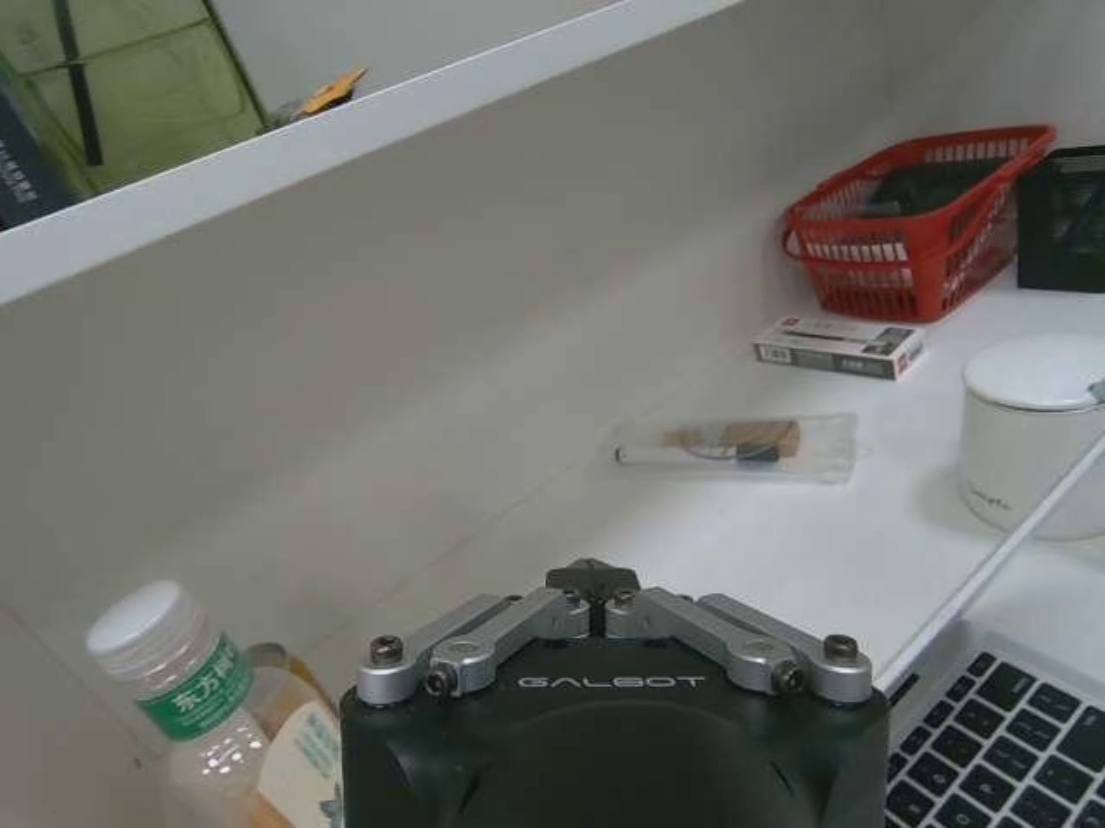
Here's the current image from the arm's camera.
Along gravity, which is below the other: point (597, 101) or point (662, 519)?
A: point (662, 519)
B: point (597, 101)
A
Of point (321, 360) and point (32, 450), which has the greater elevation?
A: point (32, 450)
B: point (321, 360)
A
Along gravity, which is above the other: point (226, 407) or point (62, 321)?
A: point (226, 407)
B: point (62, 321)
B
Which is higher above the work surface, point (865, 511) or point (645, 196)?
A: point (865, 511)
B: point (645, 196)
B
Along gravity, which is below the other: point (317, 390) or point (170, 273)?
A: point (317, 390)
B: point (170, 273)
A
